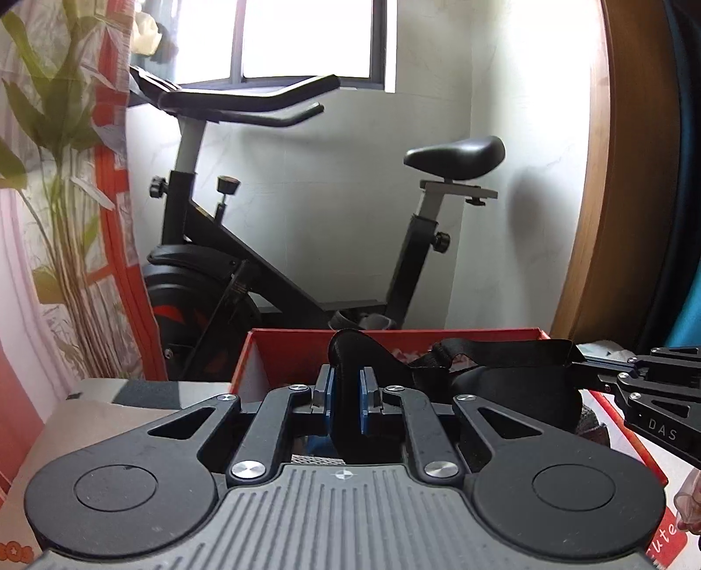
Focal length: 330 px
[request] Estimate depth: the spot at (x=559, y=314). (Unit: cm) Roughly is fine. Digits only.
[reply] 58
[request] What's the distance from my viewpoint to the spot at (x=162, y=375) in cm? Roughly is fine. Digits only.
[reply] 66
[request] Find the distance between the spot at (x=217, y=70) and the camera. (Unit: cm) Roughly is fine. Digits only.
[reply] 89
